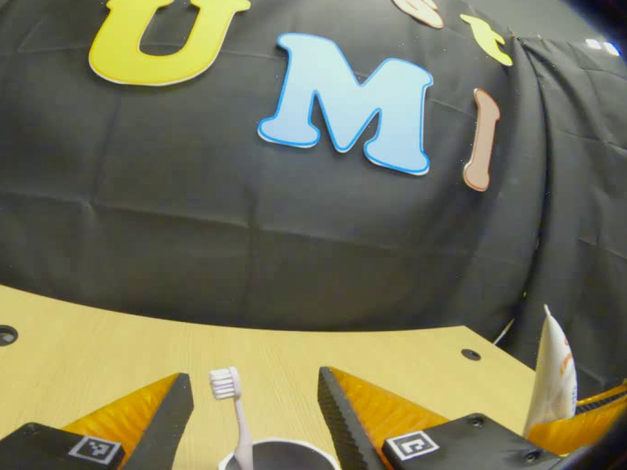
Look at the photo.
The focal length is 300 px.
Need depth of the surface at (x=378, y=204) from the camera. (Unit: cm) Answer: In this image, the depth of the surface at (x=378, y=204) is roughly 64.8 cm.
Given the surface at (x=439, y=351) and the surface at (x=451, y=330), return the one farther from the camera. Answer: Looking at the surface at (x=439, y=351) and the surface at (x=451, y=330), the one further back is the surface at (x=451, y=330).
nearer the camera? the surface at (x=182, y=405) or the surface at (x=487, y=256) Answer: Of the two, the surface at (x=182, y=405) and the surface at (x=487, y=256), the one nearest the camera is the surface at (x=182, y=405).
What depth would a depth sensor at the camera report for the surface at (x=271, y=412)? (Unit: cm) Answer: Seen from the camera, the surface at (x=271, y=412) lies at a depth of 29.8 cm.
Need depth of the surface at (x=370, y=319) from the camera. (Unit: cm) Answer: Seen from the camera, the surface at (x=370, y=319) lies at a depth of 70.4 cm.
